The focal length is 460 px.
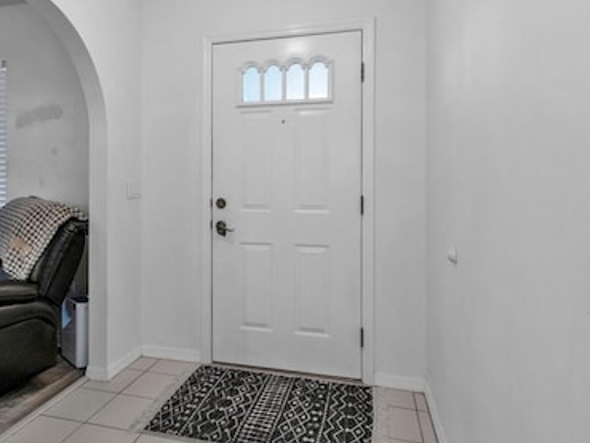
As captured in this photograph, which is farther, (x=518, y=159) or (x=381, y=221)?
(x=381, y=221)

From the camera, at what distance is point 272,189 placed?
295 centimetres

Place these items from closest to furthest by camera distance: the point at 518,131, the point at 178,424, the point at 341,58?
the point at 518,131
the point at 178,424
the point at 341,58

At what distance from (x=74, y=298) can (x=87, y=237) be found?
44cm

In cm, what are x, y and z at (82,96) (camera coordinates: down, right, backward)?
(-92, -157, -314)

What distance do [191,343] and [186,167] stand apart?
3.88ft

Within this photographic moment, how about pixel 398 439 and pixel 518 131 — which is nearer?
pixel 518 131

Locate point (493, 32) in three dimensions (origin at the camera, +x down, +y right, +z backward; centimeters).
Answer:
(-55, 56, -140)

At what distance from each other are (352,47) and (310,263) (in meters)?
1.35

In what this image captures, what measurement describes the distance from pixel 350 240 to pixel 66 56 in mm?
2419

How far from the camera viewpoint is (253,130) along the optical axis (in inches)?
115

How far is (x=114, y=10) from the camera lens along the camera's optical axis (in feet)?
8.65

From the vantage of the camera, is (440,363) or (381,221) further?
(381,221)

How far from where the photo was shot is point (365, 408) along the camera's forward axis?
2.61 m

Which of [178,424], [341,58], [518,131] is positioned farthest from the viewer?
[341,58]

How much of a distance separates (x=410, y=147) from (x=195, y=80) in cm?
142

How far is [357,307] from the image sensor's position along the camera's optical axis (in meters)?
2.94

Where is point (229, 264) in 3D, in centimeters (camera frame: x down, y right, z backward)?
(28, -45, -303)

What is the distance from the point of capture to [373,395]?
278 cm

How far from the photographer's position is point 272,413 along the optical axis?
8.07 ft

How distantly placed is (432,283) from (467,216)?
926 millimetres

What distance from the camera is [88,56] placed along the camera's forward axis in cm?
240

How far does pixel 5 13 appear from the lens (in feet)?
10.2
